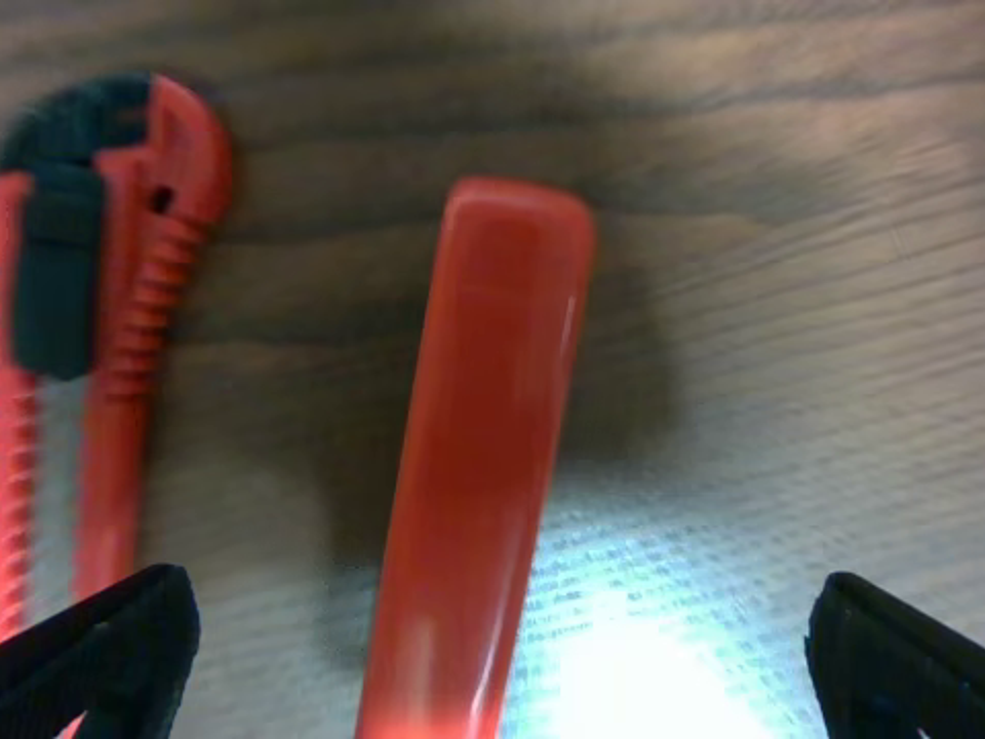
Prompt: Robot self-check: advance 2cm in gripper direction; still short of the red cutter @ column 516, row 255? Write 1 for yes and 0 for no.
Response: 0

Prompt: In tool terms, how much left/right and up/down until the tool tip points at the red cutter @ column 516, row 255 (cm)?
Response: right by 0.3cm; up by 4.9cm

